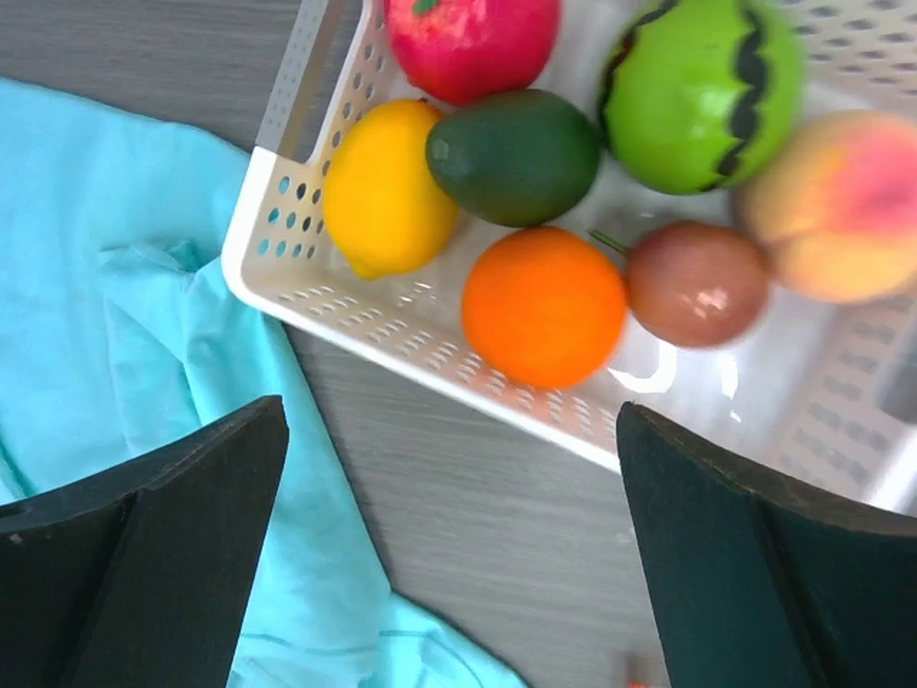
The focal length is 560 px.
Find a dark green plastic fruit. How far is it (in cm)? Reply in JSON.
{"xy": [513, 156], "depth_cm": 22.5}
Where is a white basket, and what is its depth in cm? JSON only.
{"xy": [791, 397], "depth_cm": 29.0}
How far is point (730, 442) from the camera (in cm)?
30.1
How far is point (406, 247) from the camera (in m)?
0.262
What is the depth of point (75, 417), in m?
0.360
